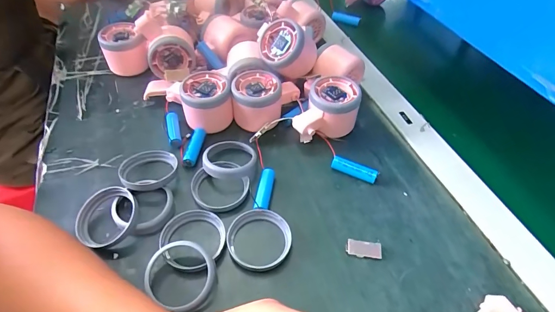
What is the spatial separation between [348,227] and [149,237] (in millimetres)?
190

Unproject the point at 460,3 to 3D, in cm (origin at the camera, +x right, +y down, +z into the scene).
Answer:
(20.5, -17.1, 38.1)

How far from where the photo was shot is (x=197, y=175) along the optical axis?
0.36m

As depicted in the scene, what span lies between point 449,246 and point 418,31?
0.51m

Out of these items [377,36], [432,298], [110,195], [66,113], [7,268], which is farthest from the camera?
[377,36]

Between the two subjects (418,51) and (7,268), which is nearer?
(7,268)

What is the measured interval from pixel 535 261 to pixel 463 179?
0.10 m

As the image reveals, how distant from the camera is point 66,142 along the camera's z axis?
39.7 centimetres

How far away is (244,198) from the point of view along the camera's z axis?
346mm

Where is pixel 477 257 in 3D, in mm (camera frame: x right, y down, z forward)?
(184, 93, 313)

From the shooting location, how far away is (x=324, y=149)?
397 mm

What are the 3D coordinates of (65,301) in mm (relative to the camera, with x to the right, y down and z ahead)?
(-138, 95, 220)

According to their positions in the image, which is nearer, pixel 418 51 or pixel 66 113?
pixel 66 113

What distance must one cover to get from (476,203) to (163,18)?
43.3cm

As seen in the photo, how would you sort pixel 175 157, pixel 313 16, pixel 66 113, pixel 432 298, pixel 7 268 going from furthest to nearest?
1. pixel 313 16
2. pixel 66 113
3. pixel 175 157
4. pixel 432 298
5. pixel 7 268

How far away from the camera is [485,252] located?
1.038 feet

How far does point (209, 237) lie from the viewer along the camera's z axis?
0.32m

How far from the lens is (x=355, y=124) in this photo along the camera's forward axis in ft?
1.36

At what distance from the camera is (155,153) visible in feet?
1.24

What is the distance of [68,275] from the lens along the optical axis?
233 mm

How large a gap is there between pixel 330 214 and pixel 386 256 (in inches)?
2.55

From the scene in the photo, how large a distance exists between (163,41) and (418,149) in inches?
13.10

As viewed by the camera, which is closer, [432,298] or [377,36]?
[432,298]
